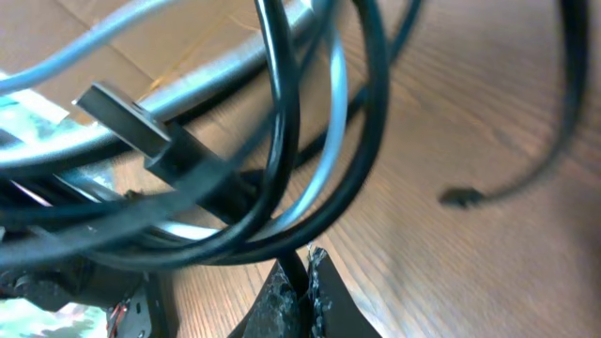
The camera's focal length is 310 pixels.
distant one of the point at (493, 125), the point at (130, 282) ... point at (130, 282)
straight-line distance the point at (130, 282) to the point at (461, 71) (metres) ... 0.47
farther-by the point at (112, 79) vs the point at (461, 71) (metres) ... 0.44
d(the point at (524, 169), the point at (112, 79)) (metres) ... 0.87
